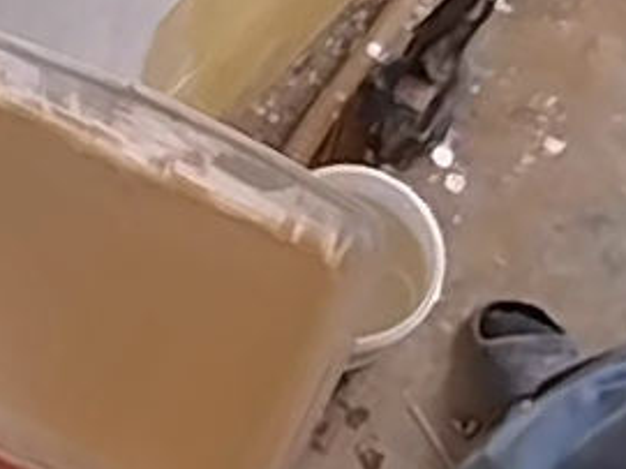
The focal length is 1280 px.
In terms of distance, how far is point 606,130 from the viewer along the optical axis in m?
1.46

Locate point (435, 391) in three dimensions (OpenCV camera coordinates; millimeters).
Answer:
(128, 165, 1392)

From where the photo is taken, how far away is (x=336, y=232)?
0.43 metres

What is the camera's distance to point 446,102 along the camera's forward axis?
1430mm

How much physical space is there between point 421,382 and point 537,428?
2.829 ft

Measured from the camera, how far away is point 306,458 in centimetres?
137.2

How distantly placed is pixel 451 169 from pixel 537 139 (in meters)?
0.10

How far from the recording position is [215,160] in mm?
425

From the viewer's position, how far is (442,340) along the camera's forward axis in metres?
1.41

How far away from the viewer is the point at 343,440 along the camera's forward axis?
138.5 centimetres

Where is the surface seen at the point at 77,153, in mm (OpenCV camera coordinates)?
(-82, -28, 443)

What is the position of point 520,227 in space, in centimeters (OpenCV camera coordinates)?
(22.8, -0.9, 144.7)

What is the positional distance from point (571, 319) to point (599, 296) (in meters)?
0.04

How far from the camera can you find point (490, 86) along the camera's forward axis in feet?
4.73

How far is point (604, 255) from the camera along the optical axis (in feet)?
4.75

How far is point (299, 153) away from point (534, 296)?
30.0 centimetres
